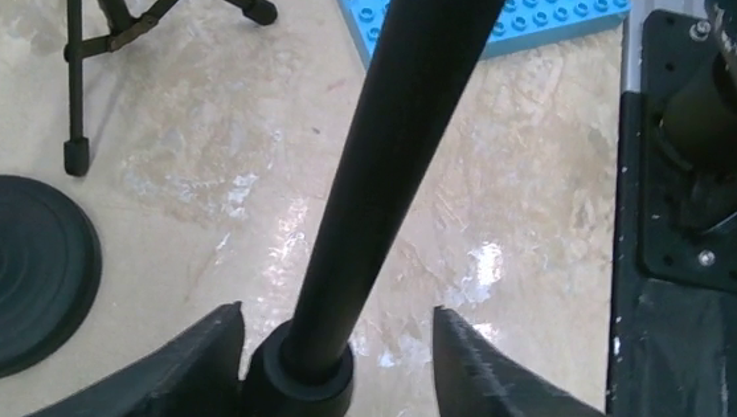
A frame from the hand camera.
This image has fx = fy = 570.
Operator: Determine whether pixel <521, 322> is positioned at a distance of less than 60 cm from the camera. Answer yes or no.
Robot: yes
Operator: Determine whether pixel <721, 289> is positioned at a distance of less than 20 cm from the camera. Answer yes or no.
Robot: no
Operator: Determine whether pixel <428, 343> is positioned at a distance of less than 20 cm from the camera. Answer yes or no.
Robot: no
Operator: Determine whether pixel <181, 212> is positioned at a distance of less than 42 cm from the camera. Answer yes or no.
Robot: yes
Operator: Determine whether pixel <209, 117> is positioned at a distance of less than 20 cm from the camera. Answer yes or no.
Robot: no
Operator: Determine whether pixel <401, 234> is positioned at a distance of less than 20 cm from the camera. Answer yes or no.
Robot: no
